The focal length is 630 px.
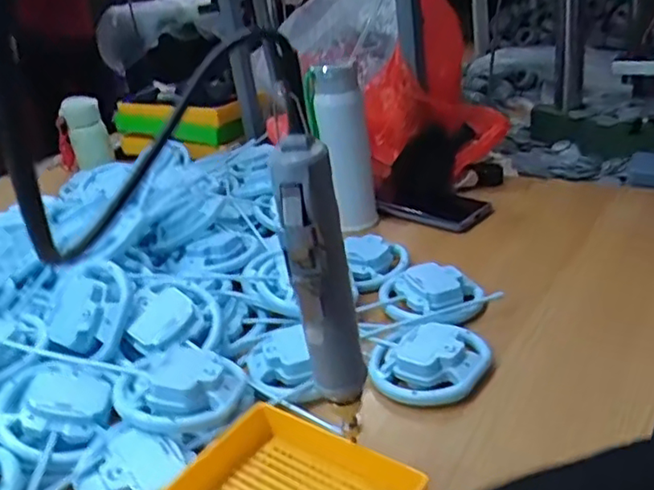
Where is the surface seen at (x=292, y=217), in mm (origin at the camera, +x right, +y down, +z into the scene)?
(-17, -14, 313)

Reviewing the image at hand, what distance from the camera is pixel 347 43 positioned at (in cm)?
117.9

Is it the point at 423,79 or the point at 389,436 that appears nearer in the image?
the point at 389,436

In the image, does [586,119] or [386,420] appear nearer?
[386,420]

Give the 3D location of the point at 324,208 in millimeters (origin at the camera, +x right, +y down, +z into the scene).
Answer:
(-1, -19, 326)

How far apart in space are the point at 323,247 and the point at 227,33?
2.952 ft

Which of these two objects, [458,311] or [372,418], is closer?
[372,418]

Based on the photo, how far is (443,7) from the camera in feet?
3.243

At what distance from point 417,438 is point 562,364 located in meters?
0.216

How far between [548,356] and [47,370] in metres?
0.478

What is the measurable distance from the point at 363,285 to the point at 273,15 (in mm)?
1103

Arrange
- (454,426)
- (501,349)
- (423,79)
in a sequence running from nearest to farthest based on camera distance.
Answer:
(454,426) → (501,349) → (423,79)

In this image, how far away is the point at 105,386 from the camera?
534 mm

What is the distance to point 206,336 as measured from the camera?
604mm

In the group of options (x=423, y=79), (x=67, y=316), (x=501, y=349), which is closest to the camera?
(x=67, y=316)

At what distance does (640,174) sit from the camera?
3.349 ft

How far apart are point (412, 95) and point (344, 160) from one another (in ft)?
0.672

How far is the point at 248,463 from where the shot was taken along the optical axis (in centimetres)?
46.7

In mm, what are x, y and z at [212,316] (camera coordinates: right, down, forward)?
(-111, 69, 616)

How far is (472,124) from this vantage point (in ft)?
3.079

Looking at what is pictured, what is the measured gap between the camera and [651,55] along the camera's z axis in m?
1.225

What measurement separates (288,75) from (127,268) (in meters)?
0.416

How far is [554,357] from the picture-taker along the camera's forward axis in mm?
651
